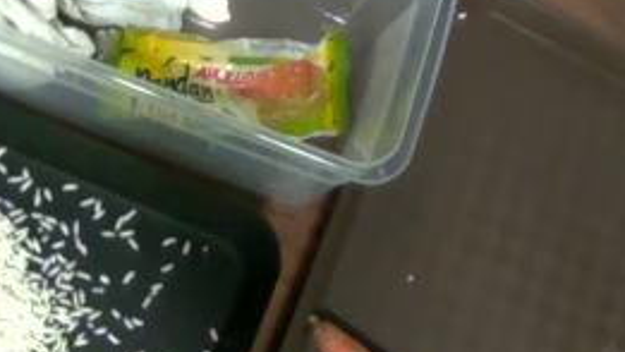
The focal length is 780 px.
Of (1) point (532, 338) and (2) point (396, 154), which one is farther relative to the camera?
(1) point (532, 338)

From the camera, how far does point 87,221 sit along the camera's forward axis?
1.217 feet

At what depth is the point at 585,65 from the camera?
1.593 feet

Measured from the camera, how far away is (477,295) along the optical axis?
42.2 centimetres

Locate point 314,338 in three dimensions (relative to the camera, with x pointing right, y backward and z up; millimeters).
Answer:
(1, -386, -80)

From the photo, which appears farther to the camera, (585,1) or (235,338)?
(585,1)

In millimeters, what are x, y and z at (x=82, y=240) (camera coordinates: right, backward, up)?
(-109, -368, -31)

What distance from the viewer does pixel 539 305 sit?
43.1cm

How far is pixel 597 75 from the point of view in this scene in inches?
19.13

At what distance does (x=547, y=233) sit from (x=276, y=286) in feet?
0.530

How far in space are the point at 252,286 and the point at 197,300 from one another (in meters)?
0.028

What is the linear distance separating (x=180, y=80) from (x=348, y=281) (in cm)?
13.4

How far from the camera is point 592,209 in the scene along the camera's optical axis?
1.501 feet

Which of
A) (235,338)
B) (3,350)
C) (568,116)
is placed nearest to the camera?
(3,350)

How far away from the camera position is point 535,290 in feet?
1.419

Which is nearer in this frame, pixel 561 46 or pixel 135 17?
pixel 135 17

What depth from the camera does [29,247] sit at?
36.0 cm

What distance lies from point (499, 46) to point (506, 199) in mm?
96

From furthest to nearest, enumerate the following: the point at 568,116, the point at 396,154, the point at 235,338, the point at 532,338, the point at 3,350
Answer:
the point at 568,116 → the point at 532,338 → the point at 235,338 → the point at 3,350 → the point at 396,154

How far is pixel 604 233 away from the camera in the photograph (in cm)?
45.5

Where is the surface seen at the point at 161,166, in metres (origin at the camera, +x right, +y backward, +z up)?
(-0.076, -0.390, 0.005)

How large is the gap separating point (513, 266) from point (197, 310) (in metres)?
0.176

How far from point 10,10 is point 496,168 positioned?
271mm
